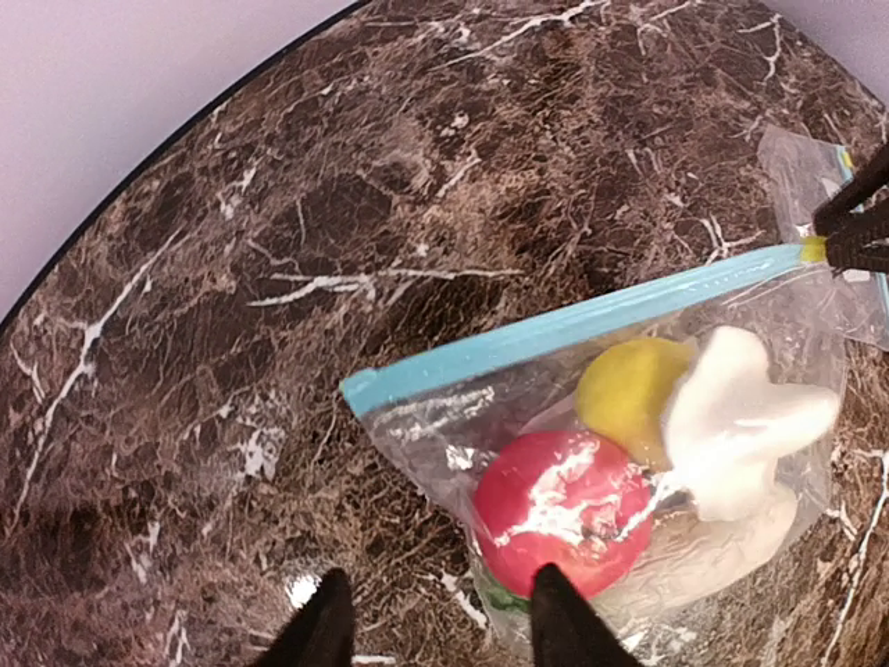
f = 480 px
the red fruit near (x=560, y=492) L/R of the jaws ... right
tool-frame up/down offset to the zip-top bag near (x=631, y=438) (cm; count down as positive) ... 2.1
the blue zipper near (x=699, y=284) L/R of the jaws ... right
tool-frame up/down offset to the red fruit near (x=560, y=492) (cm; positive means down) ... 3.5
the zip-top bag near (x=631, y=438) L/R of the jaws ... right
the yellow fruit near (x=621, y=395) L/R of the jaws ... right
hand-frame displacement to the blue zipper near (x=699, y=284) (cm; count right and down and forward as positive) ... [10.8, -3.5, 10.8]
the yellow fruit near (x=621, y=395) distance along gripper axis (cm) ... 9.4
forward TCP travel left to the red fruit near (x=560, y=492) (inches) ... 2.7
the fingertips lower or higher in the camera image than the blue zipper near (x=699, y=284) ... lower
